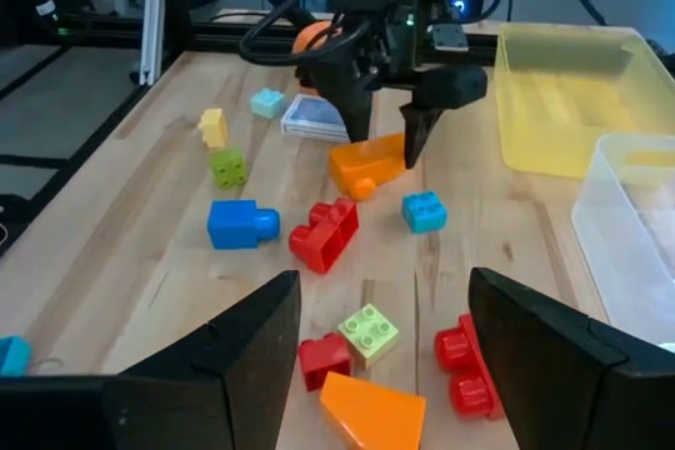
(1) Which side of the light-blue block at pixel 423,208, right or left in the image, would need padding to protect it from a sideways knock against the red block at pixel 320,238?
Solution: left
(2) If this photo were mirrored by mistake, on which side of the light-blue block at pixel 423,208 would the red block at pixel 320,238 appear, left or right?
Solution: right
(3) Scanning upward from the bottom edge of the image, which of the orange block at pixel 375,414 or the light-blue block at pixel 423,208 do you hit last?
Solution: the light-blue block
